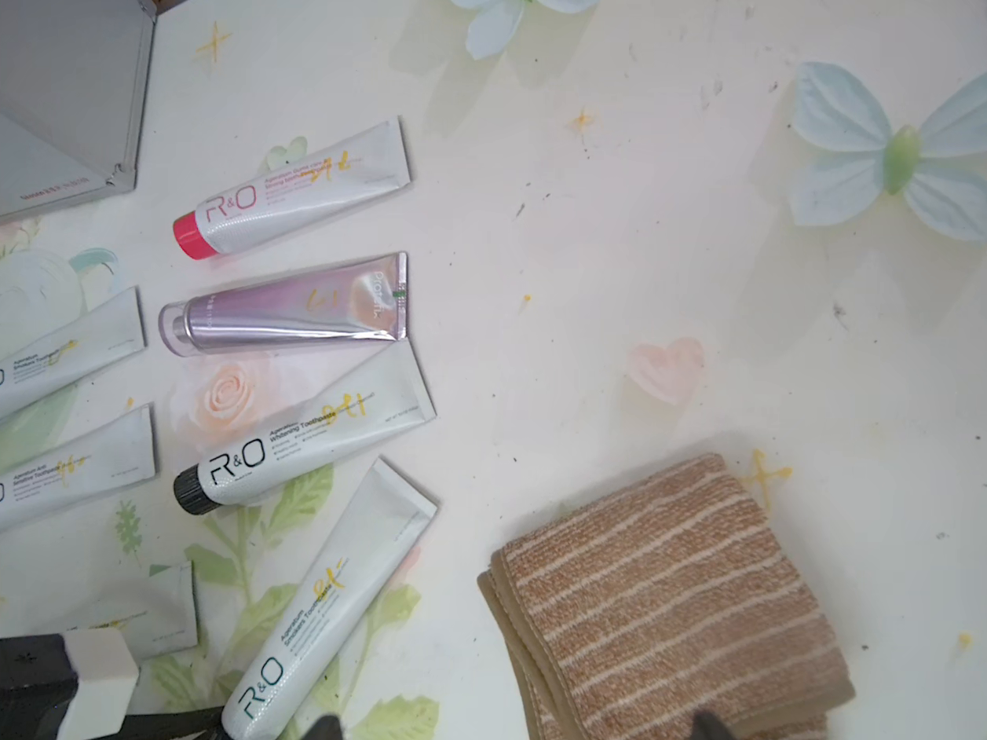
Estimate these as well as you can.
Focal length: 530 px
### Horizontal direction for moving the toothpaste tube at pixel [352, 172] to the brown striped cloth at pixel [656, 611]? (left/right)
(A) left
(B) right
(B) right

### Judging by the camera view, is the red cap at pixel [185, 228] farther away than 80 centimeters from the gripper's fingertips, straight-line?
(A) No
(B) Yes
(A) No

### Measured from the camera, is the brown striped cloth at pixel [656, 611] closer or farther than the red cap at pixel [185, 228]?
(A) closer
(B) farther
(A) closer

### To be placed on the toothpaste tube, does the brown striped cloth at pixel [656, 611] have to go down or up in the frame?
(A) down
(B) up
(B) up

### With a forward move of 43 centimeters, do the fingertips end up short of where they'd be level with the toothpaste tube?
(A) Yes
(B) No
(B) No

